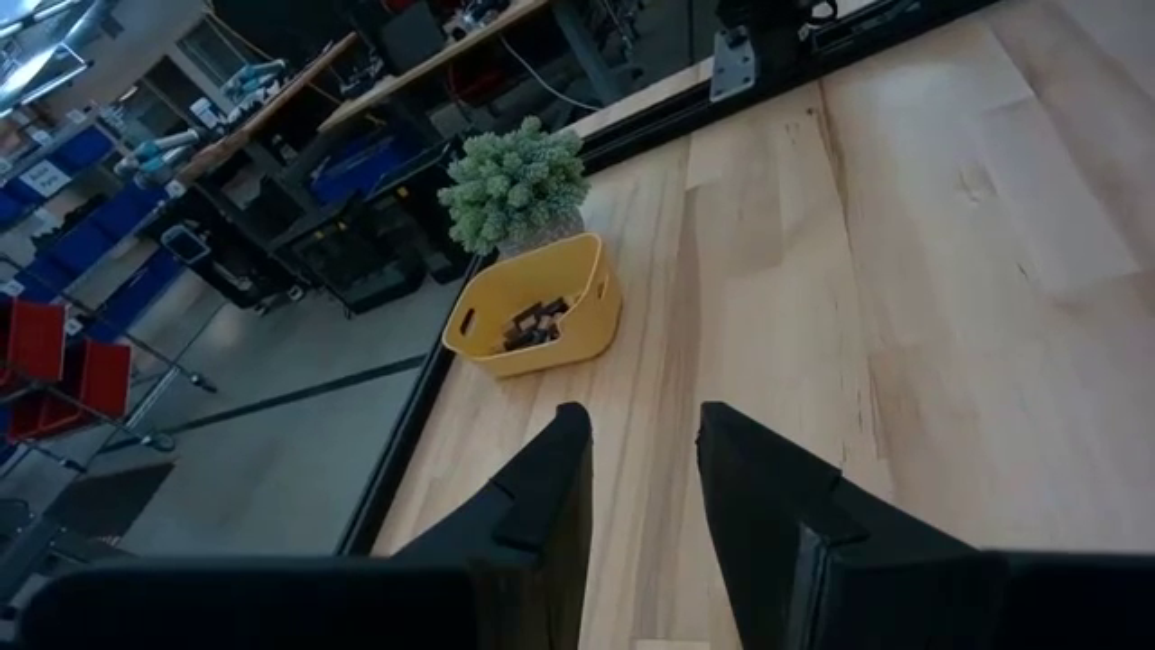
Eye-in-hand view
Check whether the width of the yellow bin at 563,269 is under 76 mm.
No
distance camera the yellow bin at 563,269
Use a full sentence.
From the lens, the yellow bin at 563,269 is about 0.532 m away.
